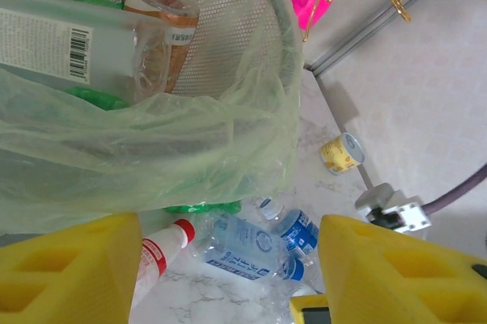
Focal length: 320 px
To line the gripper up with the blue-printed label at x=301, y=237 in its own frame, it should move 9.9 cm right and 27.8 cm down.
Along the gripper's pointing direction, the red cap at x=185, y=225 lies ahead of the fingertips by 20.5 cm.
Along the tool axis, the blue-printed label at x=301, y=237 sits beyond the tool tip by 24.7 cm.
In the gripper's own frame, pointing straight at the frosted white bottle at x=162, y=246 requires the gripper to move down.
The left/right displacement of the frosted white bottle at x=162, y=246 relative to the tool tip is 7.2 cm left.
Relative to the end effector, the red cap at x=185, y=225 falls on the left.
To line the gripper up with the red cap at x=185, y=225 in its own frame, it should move 5.4 cm left and 21.2 cm down.
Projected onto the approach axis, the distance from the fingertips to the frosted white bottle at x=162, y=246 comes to 16.1 cm.
